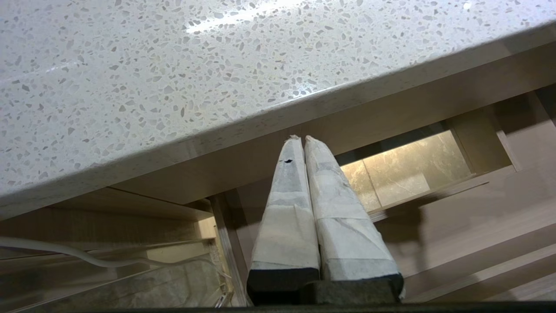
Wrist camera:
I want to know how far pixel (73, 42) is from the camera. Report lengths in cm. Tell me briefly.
Pixel (73, 42) sits 18.1 cm from the camera.

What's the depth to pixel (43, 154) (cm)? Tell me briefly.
Pixel (43, 154) sits 16.3 cm from the camera.

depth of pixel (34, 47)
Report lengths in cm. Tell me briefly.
In camera coordinates, pixel (34, 47) has a depth of 18.0 cm.

